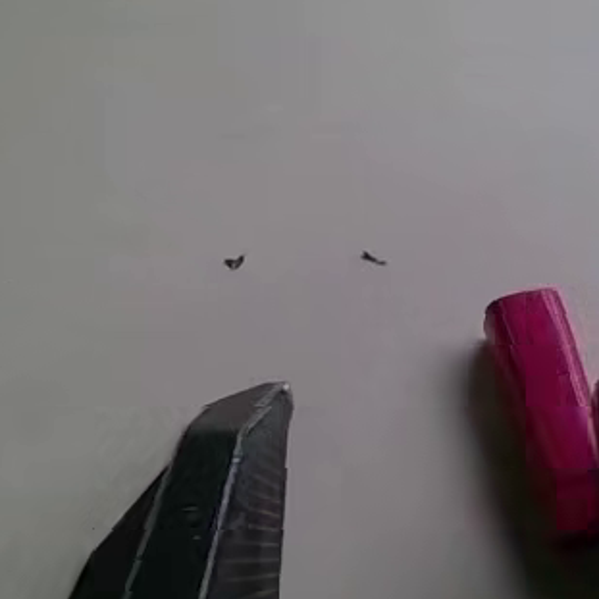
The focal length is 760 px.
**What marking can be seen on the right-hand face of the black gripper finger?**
Faint parallel ridges or lines

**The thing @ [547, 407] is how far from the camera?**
9.8 centimetres.

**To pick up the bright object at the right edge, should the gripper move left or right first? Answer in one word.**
Right

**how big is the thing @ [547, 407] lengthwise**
3.5 centimetres.

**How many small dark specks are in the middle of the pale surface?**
There are two small dark specks.

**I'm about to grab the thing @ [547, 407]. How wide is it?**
1.0 centimetres.

